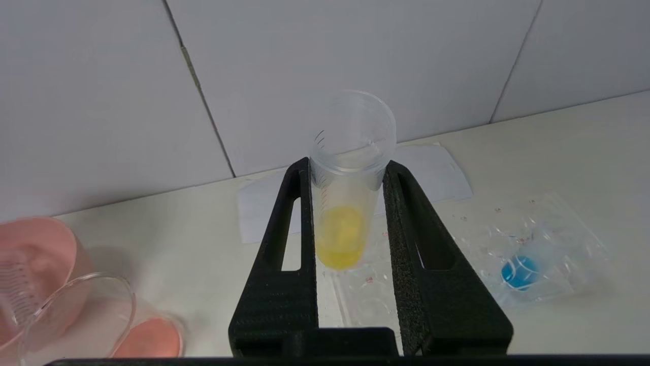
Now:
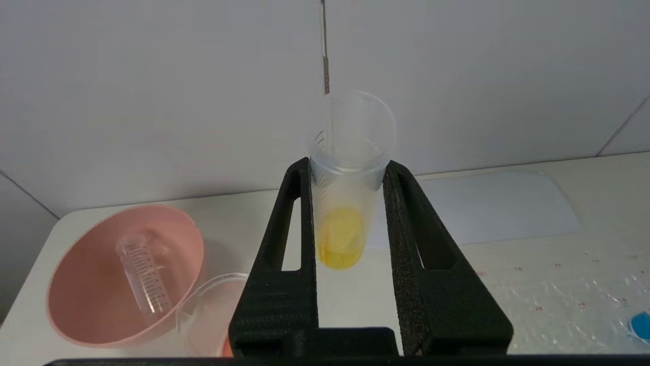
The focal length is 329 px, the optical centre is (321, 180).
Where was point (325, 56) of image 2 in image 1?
[181, 45]
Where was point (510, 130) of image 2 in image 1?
[397, 106]
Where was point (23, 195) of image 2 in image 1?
out of view
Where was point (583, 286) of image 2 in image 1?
[469, 246]
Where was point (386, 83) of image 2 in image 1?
[255, 68]
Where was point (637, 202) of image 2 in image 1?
[522, 162]
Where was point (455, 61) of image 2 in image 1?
[318, 40]
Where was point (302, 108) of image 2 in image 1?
[176, 102]
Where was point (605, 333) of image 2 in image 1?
hidden
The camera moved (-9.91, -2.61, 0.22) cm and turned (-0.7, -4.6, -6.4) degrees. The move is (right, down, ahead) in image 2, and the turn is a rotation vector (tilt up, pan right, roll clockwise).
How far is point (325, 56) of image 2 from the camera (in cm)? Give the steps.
Match in image 1: (181, 45)
Lens distortion: small
With the camera's turn undone = (181, 45) rotated by (0.7, 4.6, 6.4) degrees = (226, 31)
Shift in x = 226 - 325 = -99 px
Pixels from centre = 226 - 321 = -95 px
Depth = (focal length * move right - pixels from centre * move ahead) / shift = (329 * (-9.91) - (-95) * 0.22) / (-99) = (-3260.39 - (-20.9)) / (-99) = -3239.49 / (-99) = 32.7 cm
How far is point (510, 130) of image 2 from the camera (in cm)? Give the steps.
Match in image 1: (397, 106)
Lens distortion: small
With the camera's turn undone = (397, 106) rotated by (0.7, 4.6, 6.4) degrees = (434, 111)
Shift in x = 434 - 510 = -76 px
Pixels from centre = 434 - 321 = 113 px
Depth = (focal length * move right - pixels from centre * move ahead) / shift = (329 * (-9.91) - 113 * 0.22) / (-76) = (-3260.39 - 24.86) / (-76) = -3285.25 / (-76) = 43.2 cm
